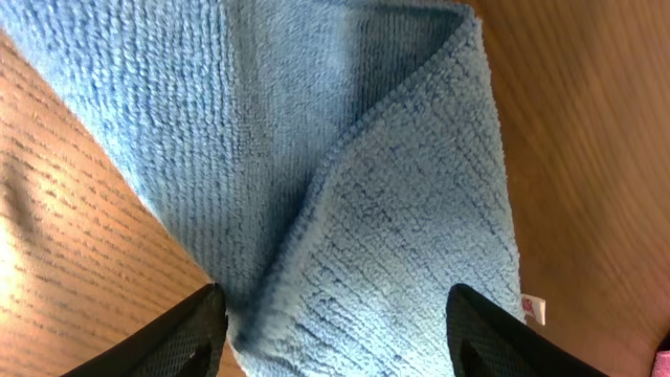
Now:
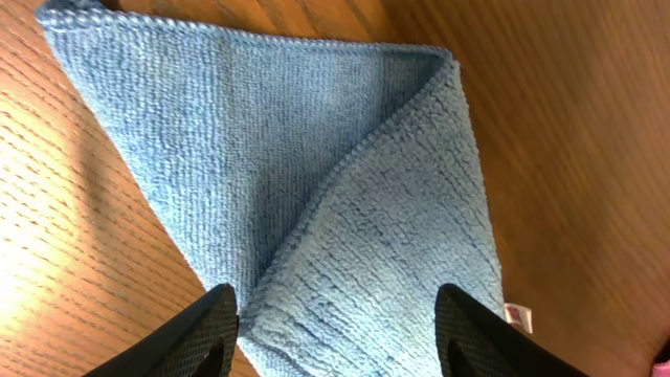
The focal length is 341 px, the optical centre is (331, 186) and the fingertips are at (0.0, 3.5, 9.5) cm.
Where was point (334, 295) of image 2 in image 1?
[337, 290]
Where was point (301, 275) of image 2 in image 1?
[303, 270]
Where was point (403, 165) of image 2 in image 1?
[416, 140]
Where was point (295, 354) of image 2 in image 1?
[297, 360]
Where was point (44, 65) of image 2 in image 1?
out of view
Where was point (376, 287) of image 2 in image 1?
[383, 280]
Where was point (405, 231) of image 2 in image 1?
[416, 217]
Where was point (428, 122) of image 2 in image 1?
[447, 88]
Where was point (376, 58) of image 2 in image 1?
[385, 14]
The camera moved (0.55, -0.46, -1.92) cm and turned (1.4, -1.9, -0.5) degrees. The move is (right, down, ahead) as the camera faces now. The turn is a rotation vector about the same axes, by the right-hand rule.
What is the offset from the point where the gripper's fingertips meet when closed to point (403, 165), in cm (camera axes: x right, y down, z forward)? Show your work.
Match in image 1: (416, 140)
Lens distortion: small
Corrected for the turn = (416, 140) rotated by (-1.4, 1.9, 0.5) degrees = (428, 149)
Disparity in x = 428 - 403 = 25 px
Pixels from centre = 428 - 331 = 97 px
Depth = (focal length * move right - pixels from centre * move ahead) / disparity = (341 * 0.55 - 97 * (-1.92)) / 25 = (187.55 - (-186.24)) / 25 = 373.79 / 25 = 15.0 cm
Right of the camera = (x - centre x) * depth / focal length = (403 - 331) * 15.0 / 341 = 3.2 cm
Down from the camera = (y - centre y) * depth / focal length = (165 - 186) * 15.0 / 341 = -0.9 cm
Offset = (right, down, depth) - fingertips = (3.2, -0.9, 15.0) - (0.0, 3.5, 9.5) = (3.2, -4.4, 5.5) cm
If I closed now, would that point be between the fingertips? no
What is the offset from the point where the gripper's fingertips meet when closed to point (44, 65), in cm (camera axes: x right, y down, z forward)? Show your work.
Match in image 1: out of view, so can't triangulate
Depth by eye ≈ 10.6 cm
Right of the camera ≈ -9.1 cm
Down from the camera ≈ -3.8 cm
Offset = (right, down, depth) - fingertips = (-9.1, -3.8, 10.6) - (0.0, 3.5, 9.5) = (-9.1, -7.3, 1.1) cm
If I closed now, would that point be between the fingertips? no
